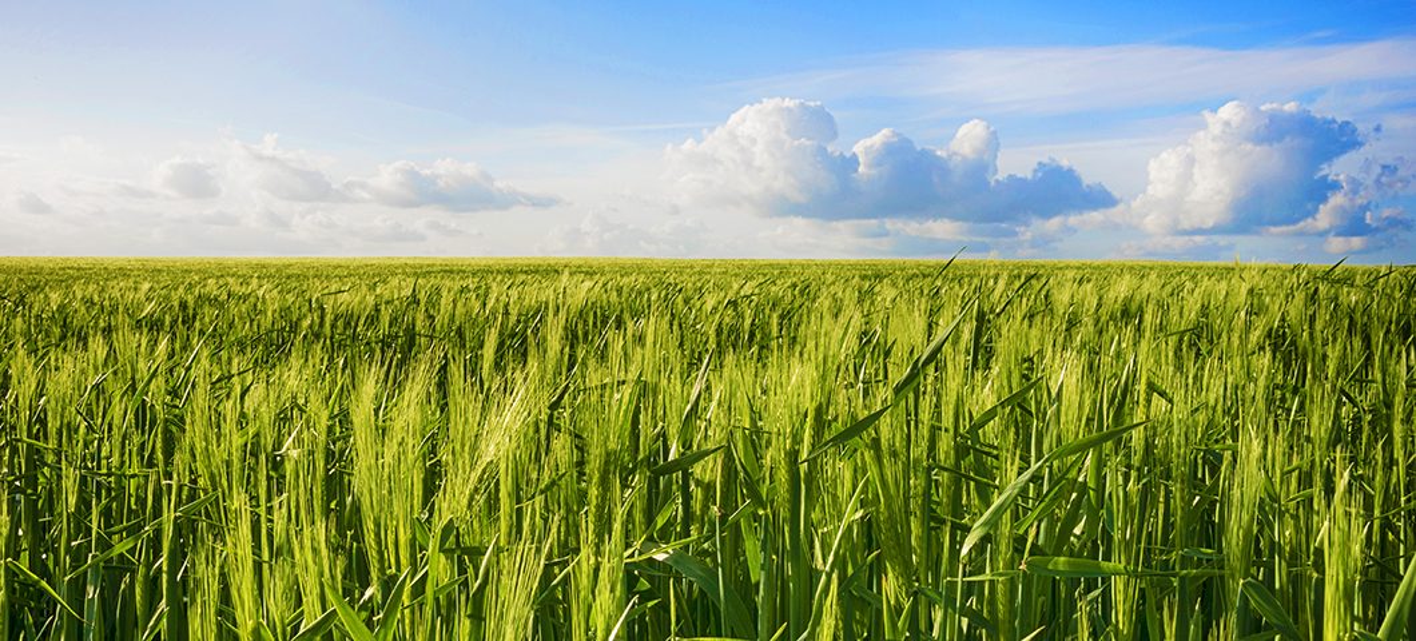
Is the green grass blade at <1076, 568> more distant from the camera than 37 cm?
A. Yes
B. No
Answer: A. Yes
